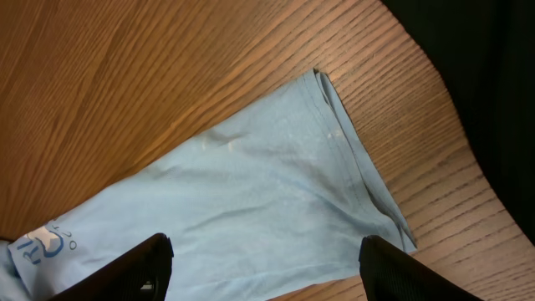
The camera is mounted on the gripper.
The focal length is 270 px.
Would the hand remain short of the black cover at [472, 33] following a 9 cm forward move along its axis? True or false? True.
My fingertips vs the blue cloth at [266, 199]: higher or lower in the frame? Lower.
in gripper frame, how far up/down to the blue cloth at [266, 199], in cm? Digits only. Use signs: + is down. 8.2
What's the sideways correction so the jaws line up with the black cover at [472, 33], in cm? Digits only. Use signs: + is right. 13.9
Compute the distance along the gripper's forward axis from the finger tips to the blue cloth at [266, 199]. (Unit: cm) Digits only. 14.8
